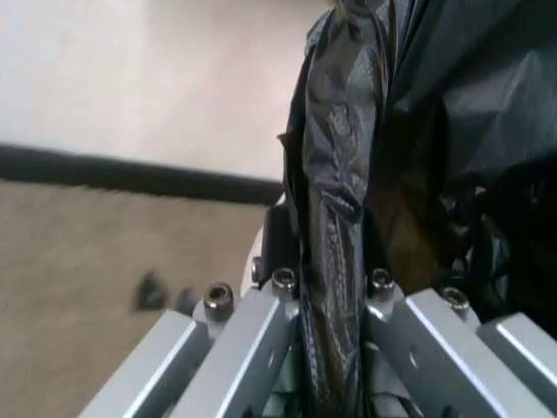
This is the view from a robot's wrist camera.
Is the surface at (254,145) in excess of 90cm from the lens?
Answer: No.
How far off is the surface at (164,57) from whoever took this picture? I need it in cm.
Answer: 40.8cm.
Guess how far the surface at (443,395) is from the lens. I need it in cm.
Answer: 7.1cm.
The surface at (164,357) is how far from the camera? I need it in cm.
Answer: 7.4cm.
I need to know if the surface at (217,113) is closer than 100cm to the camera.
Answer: Yes.
